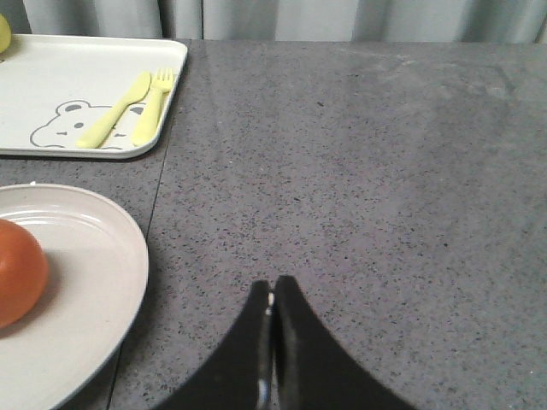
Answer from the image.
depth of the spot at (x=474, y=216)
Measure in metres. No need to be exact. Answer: That's 0.36 m.
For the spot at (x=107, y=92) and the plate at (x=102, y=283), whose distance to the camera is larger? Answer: The spot at (x=107, y=92) is more distant.
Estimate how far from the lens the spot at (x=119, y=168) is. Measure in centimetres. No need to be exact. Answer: Its depth is about 39 cm.
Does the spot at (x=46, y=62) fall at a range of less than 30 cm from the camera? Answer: Nope.
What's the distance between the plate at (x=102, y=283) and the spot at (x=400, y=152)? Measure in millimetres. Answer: Looks like 304 mm.
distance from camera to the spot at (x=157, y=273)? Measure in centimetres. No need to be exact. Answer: It's about 31 cm away.
